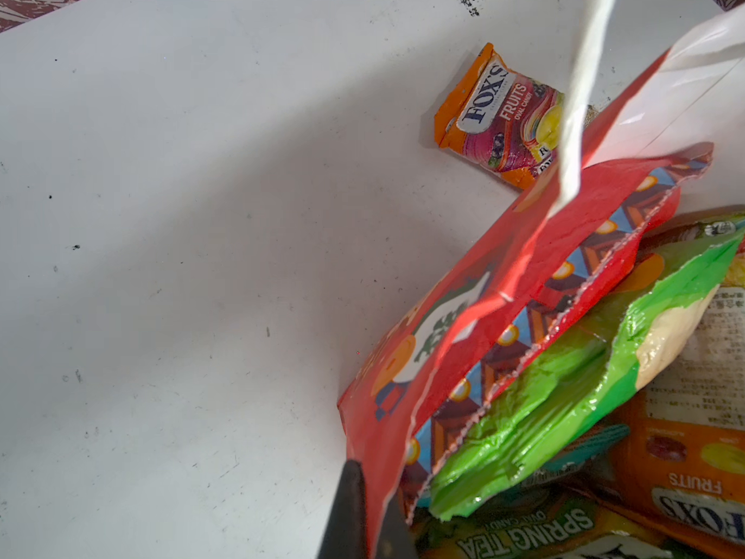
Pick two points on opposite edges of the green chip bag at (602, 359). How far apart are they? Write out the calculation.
Physical size: about 15.3 cm
Edges: (455, 515), (722, 234)
Size in the image = sqrt((722 - 455)^2 + (515 - 234)^2) = 388 px
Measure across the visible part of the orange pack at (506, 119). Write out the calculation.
Physical size: about 10.2 cm
Edges: (477, 163), (534, 80)
Size in the image = sqrt((534 - 477)^2 + (163 - 80)^2) = 101 px
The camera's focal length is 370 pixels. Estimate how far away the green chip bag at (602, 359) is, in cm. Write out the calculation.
Distance from the camera = focal length * physical size / size in the image = 370 * 15.3 / 388 = 14.6 cm
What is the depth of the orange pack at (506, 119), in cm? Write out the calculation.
Distance from the camera = focal length * physical size / size in the image = 370 * 10.2 / 101 = 37.4 cm
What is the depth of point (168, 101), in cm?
38.4
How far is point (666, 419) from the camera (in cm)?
17.8
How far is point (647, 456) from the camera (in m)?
0.18
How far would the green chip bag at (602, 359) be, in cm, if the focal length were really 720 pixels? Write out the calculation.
Distance from the camera = focal length * physical size / size in the image = 720 * 15.3 / 388 = 28.4 cm
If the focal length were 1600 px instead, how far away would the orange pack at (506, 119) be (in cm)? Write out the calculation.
Distance from the camera = focal length * physical size / size in the image = 1600 * 10.2 / 101 = 161.6 cm
